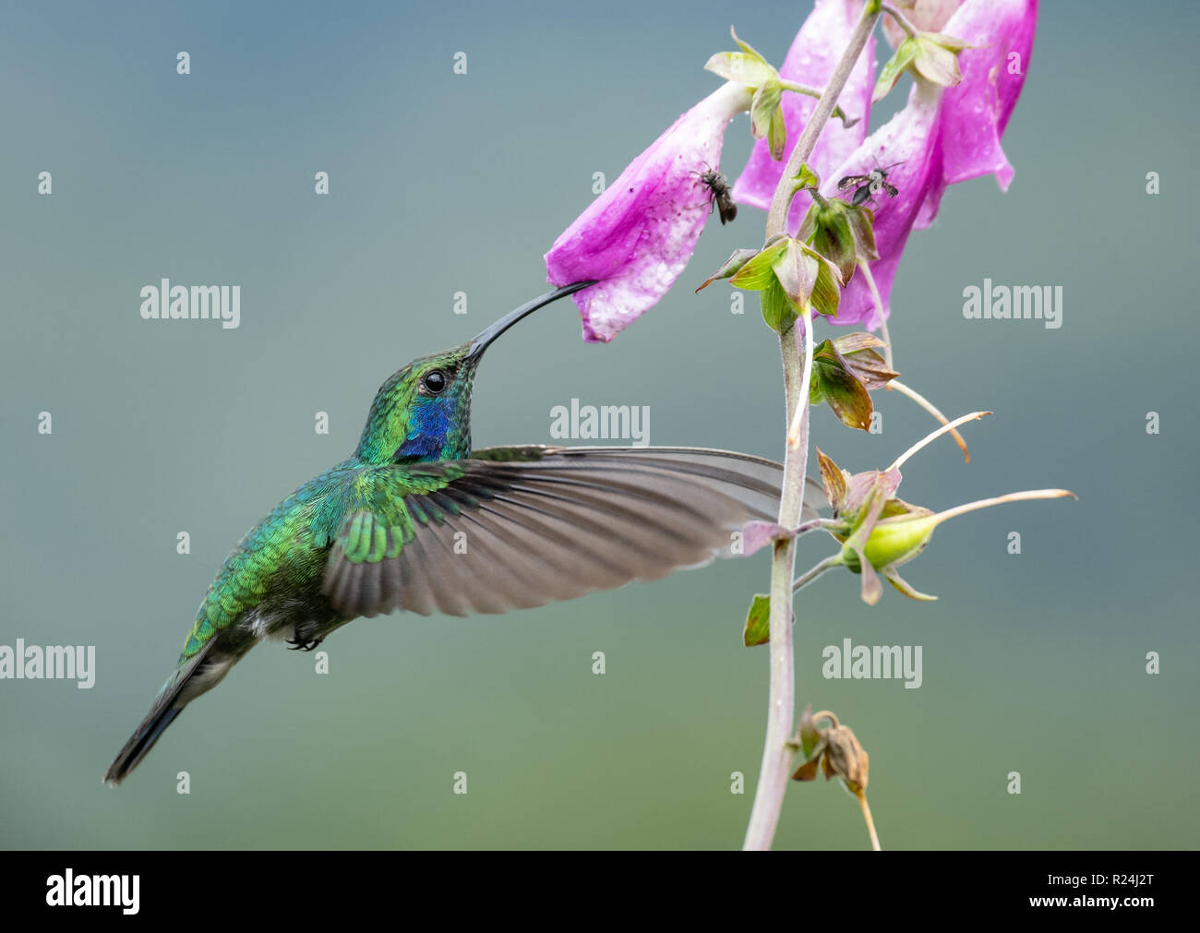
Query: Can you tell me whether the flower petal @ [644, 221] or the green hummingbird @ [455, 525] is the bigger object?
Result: Larger one: the green hummingbird.
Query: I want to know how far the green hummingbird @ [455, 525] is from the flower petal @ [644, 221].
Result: I'd say 0.067m.
